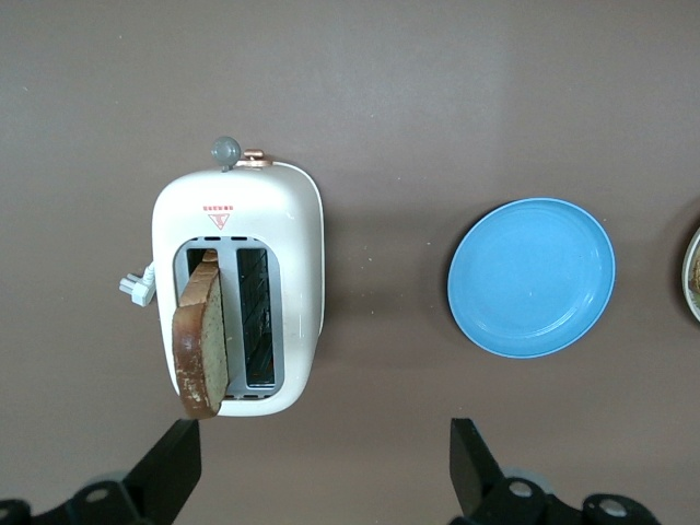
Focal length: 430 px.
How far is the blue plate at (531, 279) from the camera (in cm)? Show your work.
Actual span ≈ 19.7 cm
Opposite edges: (448, 277), (614, 277)
Apparent span = 614 - 448 = 166 px
Distance from the camera = focal length * actual span / apparent span = 430 * 19.7 / 166 = 51.0 cm
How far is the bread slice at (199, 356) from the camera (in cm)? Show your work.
Actual span ≈ 11.1 cm
Opposite edges: (192, 273), (205, 418)
Apparent span = sqrt((205 - 192)^2 + (418 - 273)^2) = 146 px
Distance from the camera = focal length * actual span / apparent span = 430 * 11.1 / 146 = 32.7 cm
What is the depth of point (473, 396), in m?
0.568
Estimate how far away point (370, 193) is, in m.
0.496
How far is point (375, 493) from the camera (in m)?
0.610
